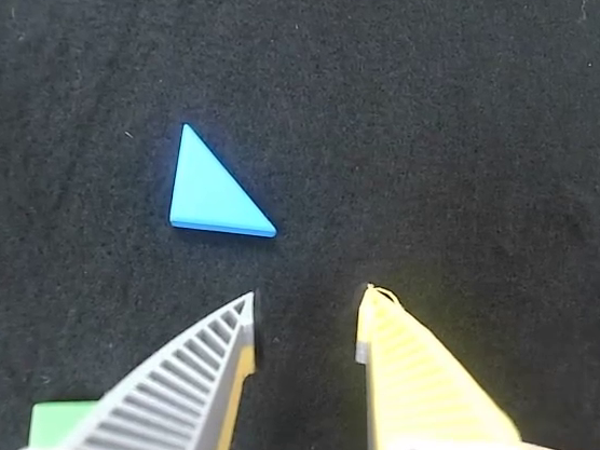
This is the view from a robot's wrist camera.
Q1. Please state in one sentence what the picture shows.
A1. The picture shows a blue triangular piece lying on a dark surface in front of two gripper fingers, one grey and one yellow, with part of a green object at the lower left.

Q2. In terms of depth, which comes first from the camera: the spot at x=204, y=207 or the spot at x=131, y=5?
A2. The spot at x=204, y=207.

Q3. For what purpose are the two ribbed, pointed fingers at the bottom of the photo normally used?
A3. They are normally used for gripping and picking up objects.

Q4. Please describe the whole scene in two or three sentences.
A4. A dark, fabric-like surface fills the background, and a flat blue triangular piece rests on it left of centre. Two pointed, ribbed gripper fingers, one grey and one yellow, extend into view from the bottom edge. Part of a green object is visible in the lower left corner, partly hidden behind the grey finger.

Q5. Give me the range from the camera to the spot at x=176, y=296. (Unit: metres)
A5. 0.156 m.

